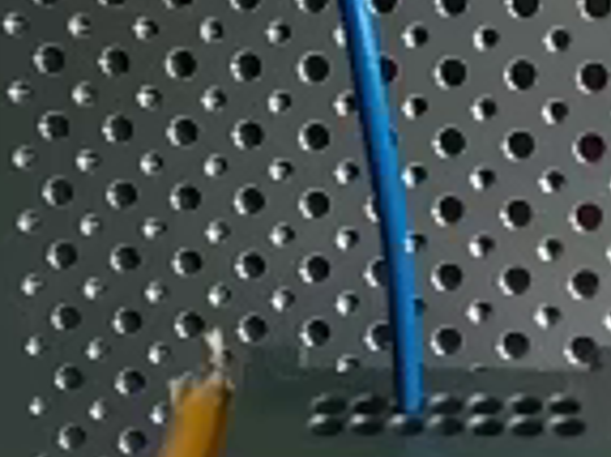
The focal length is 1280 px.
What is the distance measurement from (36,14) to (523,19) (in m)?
0.144

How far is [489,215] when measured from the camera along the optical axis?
0.369 meters

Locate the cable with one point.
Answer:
[361,61]

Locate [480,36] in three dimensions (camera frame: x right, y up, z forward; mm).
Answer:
(49, 54, 361)

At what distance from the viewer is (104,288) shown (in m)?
0.404

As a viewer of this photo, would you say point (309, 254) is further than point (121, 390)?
No

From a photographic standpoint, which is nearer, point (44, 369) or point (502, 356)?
point (502, 356)

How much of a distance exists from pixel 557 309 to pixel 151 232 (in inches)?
4.93

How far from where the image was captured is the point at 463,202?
370 mm

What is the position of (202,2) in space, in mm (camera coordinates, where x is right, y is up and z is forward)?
(-29, 65, 376)

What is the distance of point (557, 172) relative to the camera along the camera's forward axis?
0.363 m

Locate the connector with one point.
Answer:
(450,437)

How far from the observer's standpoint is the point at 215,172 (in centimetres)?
38.9

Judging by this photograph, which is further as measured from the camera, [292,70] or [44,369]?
[44,369]

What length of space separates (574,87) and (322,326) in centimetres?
10.6

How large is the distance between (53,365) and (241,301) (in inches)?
2.61

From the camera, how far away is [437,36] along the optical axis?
361 mm

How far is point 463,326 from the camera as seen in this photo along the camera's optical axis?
37.9 centimetres

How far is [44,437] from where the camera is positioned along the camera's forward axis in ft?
1.383
